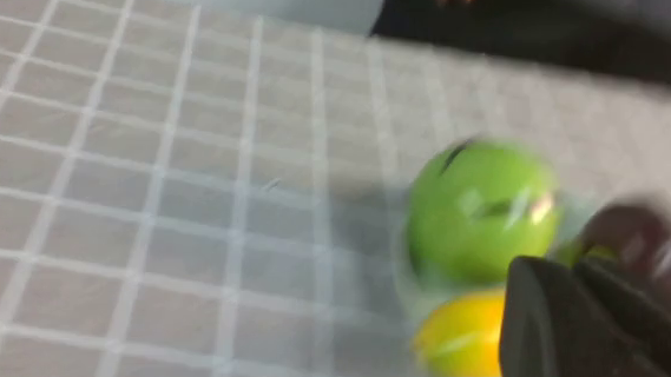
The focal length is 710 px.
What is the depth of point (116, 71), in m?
0.472
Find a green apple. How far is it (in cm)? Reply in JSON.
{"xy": [482, 209], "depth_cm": 36.6}
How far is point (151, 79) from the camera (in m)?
0.476
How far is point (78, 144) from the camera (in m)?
0.409
